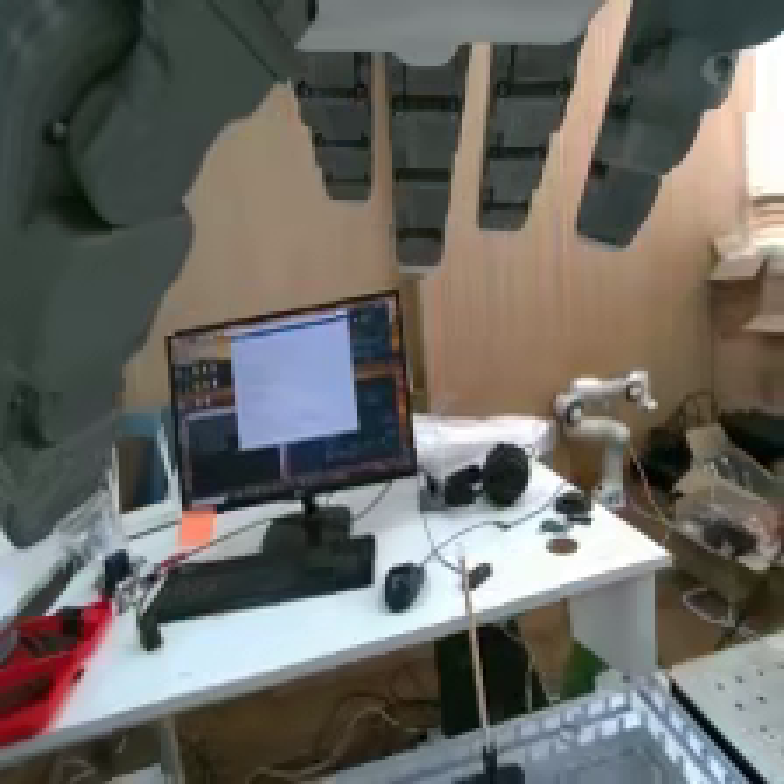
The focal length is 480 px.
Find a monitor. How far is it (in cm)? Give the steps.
Pixel: (299, 404)
Endpoints: (177, 421), (407, 395)
Size in pixels = √((407 - 177)² + (421 - 395)²) = 231 px
True size ≈ 52.1 cm
Depth = focal length · true size / size in pixels = 480 · 52.1 / 231 = 108.3 cm
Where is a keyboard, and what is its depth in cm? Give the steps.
Pixel: (250, 582)
Endpoints: (160, 596), (374, 562)
Size in pixels = √((374 - 160)² + (596 - 562)²) = 217 px
True size ≈ 42.7 cm
Depth = focal length · true size / size in pixels = 480 · 42.7 / 217 = 94.5 cm
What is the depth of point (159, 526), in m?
1.300
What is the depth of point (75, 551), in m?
1.060
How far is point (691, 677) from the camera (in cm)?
50.4
